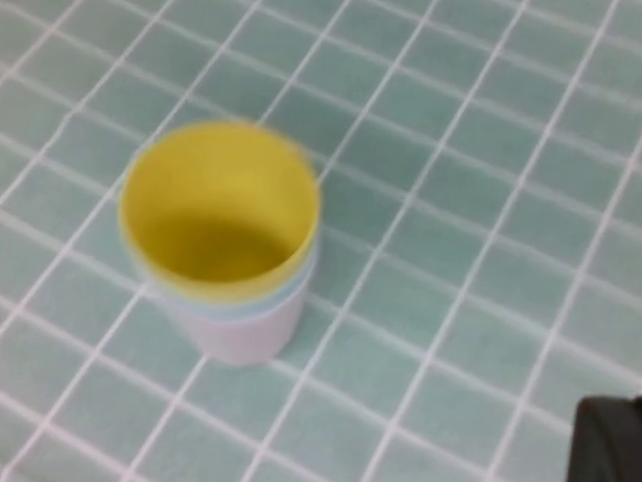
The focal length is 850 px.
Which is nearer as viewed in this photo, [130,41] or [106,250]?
[106,250]

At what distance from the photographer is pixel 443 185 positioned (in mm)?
469

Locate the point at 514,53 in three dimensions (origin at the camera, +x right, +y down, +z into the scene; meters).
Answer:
(0.114, -0.111, 0.509)

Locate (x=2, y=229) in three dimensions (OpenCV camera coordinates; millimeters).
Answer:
(-170, -6, 450)

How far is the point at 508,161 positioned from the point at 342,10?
0.456 ft

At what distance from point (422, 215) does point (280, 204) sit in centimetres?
11.7

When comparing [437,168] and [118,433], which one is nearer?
[118,433]

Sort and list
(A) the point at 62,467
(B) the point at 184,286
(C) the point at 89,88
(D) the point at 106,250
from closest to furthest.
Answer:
(B) the point at 184,286 → (A) the point at 62,467 → (D) the point at 106,250 → (C) the point at 89,88

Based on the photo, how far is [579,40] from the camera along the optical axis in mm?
514

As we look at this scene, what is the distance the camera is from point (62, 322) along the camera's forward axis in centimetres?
42.8

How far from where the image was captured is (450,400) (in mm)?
416

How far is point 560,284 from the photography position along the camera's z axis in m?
0.445

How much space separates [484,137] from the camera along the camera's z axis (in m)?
0.483

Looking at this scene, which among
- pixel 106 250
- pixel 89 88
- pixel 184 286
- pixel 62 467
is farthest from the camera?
pixel 89 88

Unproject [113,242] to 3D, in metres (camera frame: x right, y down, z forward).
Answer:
(-0.109, 0.001, 0.448)

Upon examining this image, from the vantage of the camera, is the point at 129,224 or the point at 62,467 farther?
the point at 62,467

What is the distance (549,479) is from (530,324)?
0.076 m

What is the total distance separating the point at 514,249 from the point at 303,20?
0.189 metres

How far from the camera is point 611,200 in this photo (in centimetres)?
46.9

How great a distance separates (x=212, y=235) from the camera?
0.393 metres

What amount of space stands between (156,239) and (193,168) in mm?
33

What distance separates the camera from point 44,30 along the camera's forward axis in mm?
509

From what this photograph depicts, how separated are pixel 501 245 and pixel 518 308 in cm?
3.6
